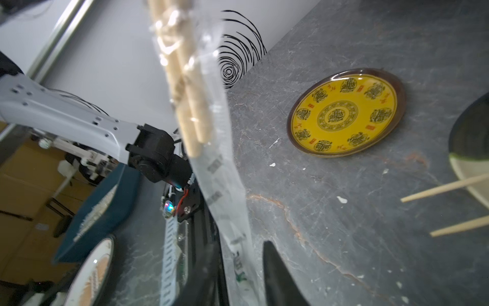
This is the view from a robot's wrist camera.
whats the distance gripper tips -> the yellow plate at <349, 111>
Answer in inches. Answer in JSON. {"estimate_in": 9.8}
